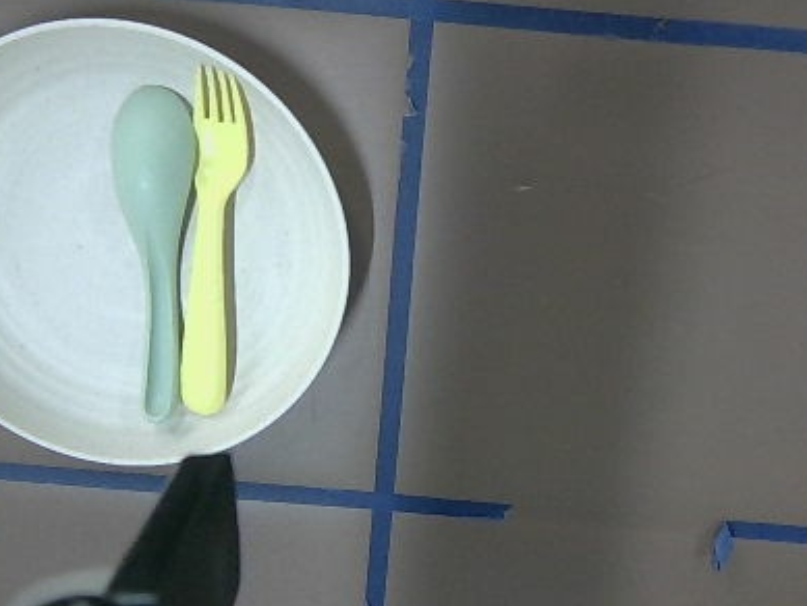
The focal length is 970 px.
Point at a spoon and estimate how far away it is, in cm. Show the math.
Position in the image: (154, 150)
Edge pixels: (154, 86), (154, 420)
Apparent size = 420 - 86 = 334 px
Real size ~ 15.0 cm
Depth = focal length * real size / apparent size = 970 * 15.0 / 334 = 43.6 cm
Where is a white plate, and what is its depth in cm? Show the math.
Position in the image: (15, 274)
Edge pixels: (116, 21), (116, 461)
Apparent size = 461 - 21 = 440 px
Real size ~ 19.8 cm
Depth = focal length * real size / apparent size = 970 * 19.8 / 440 = 43.6 cm
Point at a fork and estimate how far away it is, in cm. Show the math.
Position in the image: (218, 96)
Edge pixels: (208, 414), (225, 72)
Apparent size = sqrt((225 - 208)**2 + (414 - 72)**2) = 342 px
Real size ~ 15.4 cm
Depth = focal length * real size / apparent size = 970 * 15.4 / 342 = 43.7 cm
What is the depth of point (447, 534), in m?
0.482
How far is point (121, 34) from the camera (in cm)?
39.7
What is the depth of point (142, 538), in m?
0.118
